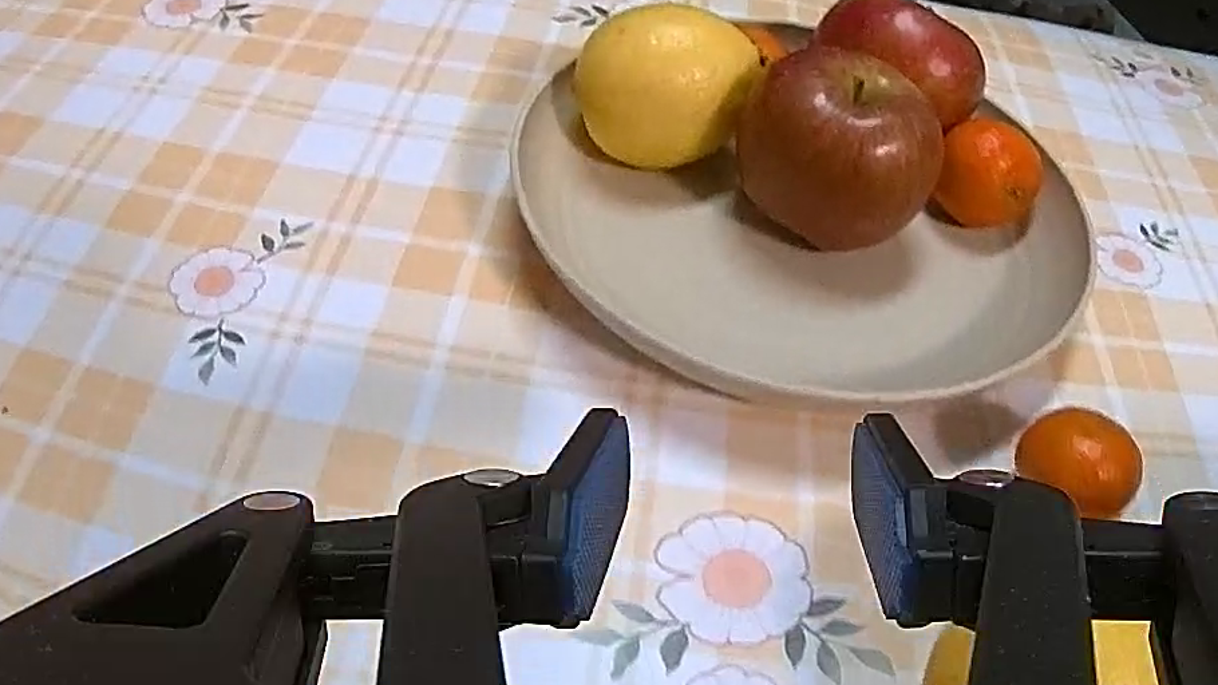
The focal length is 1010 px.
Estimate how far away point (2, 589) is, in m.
0.18
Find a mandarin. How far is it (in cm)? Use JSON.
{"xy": [1080, 460], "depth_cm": 24.9}
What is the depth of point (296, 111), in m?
0.35
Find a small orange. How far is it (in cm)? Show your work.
Location: (981, 169)
Edge pixels: (978, 229), (1002, 122)
Span in the image = √((1002 − 978)² + (229 − 122)²) = 110 px
Physical span ≈ 3.9 cm
Depth = focal length × physical span ÷ span in the image = 1010 × 3.9 ÷ 110 = 35.8 cm
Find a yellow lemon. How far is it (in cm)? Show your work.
Location: (660, 84)
Edge pixels: (622, 166), (695, 7)
Span in the image = √((695 − 622)² + (166 − 7)²) = 175 px
Physical span ≈ 5.9 cm
Depth = focal length × physical span ÷ span in the image = 1010 × 5.9 ÷ 175 = 34.1 cm
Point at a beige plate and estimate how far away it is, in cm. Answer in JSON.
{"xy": [863, 337], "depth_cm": 30.6}
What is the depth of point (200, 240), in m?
0.29
